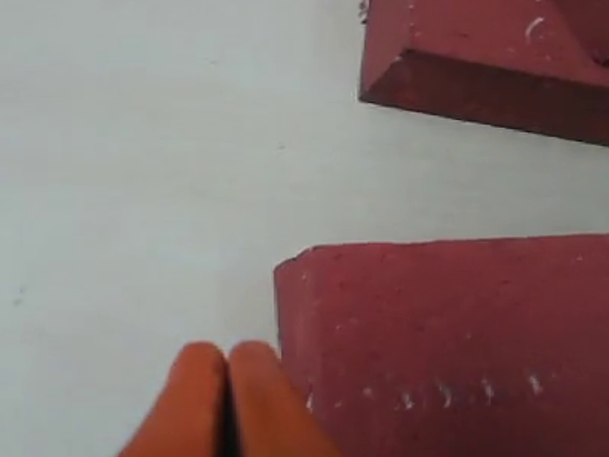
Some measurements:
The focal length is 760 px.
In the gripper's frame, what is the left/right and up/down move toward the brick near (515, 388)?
right by 0.088 metres / down by 0.062 metres
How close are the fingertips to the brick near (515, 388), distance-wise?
0.143 metres
